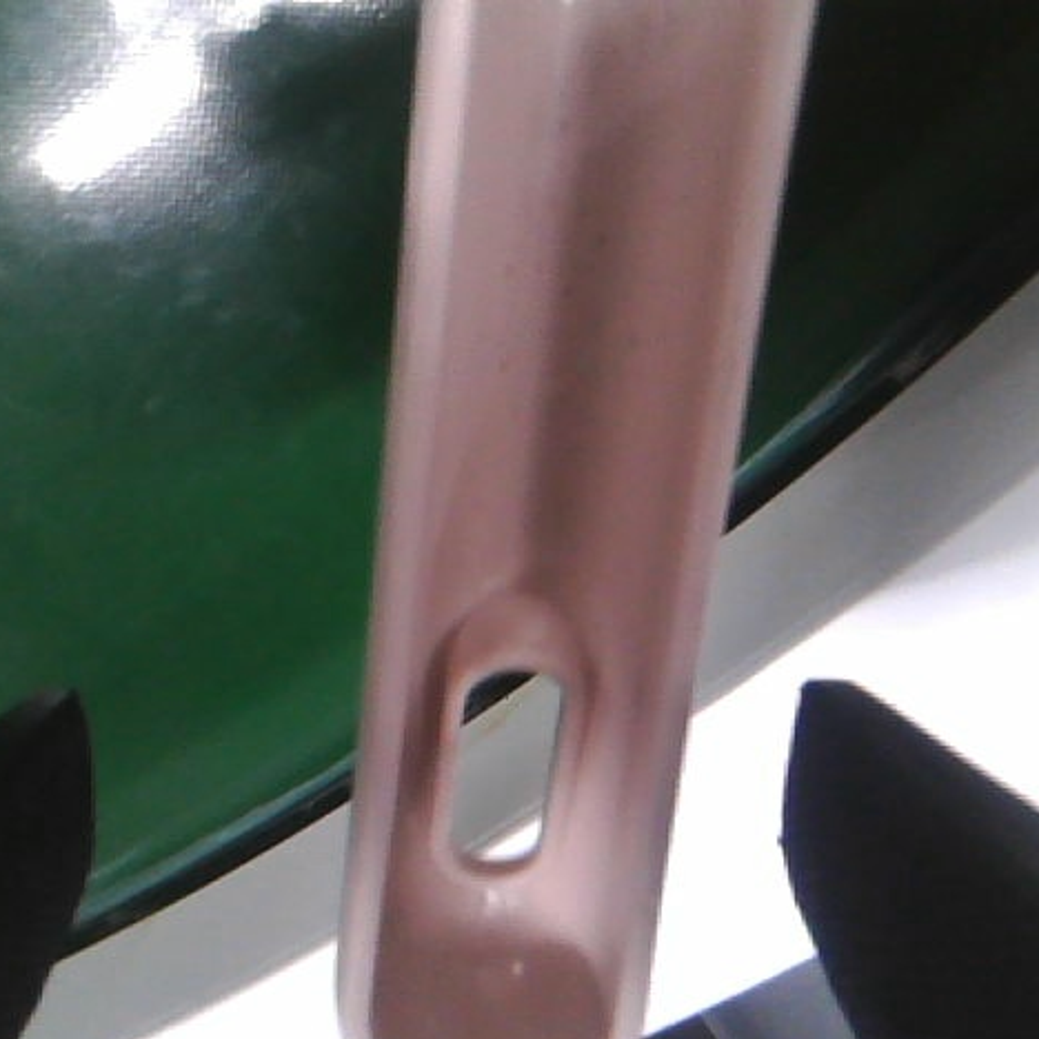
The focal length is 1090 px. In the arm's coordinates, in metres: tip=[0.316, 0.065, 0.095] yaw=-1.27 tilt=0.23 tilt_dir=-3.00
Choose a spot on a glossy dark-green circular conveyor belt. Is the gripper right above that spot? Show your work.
Glossy dark-green circular conveyor belt: pixel (78, 238)
Going straight down, the gripper lands at: (441, 757)
Offset right in the picture ≈ -0.059 m
Offset up in the picture ≈ 0.027 m
Picture right, in the arm's axes = (cos(yaw), sin(yaw)) = (cos(-1.27), sin(-1.27)) = (0.296, -0.955)
Picture up, in the arm's axes = (-sin(yaw), cos(yaw)) = (0.955, 0.296)
Move = offset right * picture right + offset up * picture up = -0.059 * (0.296, -0.955) + 0.027 * (0.955, 0.296) = (0.008, 0.064) m
Target = tip + move = (0.316, 0.065) + (0.008, 0.064) = (0.324, 0.129) m
Distance to move = sqrt(0.008^2 + 0.064^2) = 0.064 m
Lined up (within 0.02 m)? 0.064 >= 0.02, so no
